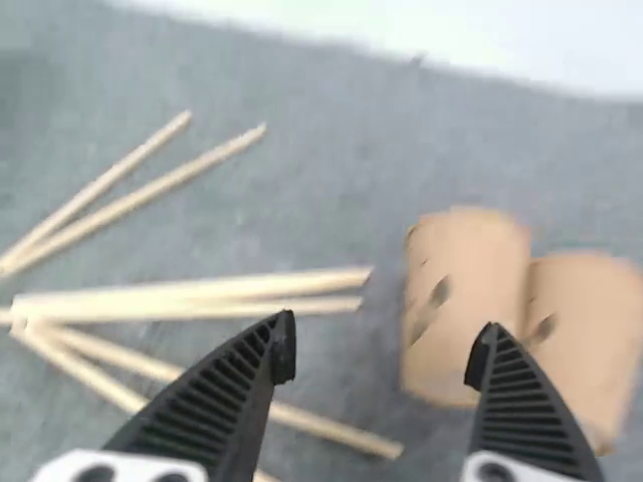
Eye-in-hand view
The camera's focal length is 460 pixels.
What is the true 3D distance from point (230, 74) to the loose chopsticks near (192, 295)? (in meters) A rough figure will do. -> Around 0.20 m.
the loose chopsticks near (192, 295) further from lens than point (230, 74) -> No.
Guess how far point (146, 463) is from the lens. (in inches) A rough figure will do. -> Around 3 in.
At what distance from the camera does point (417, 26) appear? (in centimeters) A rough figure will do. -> Around 45 cm.
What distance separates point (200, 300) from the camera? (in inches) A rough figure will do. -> Around 10 in.
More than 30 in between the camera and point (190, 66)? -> No.
